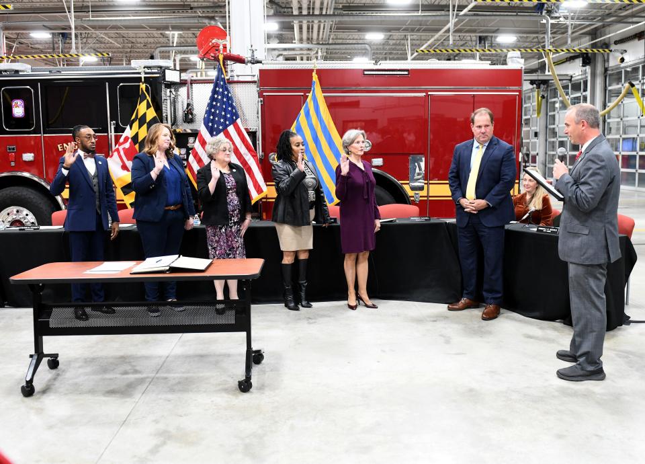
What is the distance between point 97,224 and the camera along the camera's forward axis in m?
5.72

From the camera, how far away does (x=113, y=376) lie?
14.2 ft

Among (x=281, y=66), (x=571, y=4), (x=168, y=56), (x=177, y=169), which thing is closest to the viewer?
(x=177, y=169)

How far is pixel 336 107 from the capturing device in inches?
329

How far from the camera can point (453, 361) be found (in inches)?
179

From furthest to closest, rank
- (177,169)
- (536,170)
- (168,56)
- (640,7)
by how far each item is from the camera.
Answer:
(168,56) → (640,7) → (177,169) → (536,170)

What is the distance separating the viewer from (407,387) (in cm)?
406

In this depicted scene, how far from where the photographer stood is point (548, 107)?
82.7 ft

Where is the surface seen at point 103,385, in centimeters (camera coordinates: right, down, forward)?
(-150, 106, 416)

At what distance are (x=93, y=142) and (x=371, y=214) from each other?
2729mm

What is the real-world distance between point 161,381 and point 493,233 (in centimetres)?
328

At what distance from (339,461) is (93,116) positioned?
6837 millimetres

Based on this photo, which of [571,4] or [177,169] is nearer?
[177,169]

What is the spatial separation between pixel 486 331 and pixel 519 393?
4.67 feet

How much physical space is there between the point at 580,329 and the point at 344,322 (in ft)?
7.08

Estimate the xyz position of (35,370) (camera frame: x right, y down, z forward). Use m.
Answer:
(-1.96, 0.94, 4.13)

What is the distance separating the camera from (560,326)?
17.9ft

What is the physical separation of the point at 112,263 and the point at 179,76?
4.56 metres

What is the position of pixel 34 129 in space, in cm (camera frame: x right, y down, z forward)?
(-403, -143, 847)

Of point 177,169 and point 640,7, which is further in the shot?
point 640,7

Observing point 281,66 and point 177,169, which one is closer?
point 177,169

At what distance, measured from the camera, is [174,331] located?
423 centimetres

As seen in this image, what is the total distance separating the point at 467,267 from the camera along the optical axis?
19.6 feet
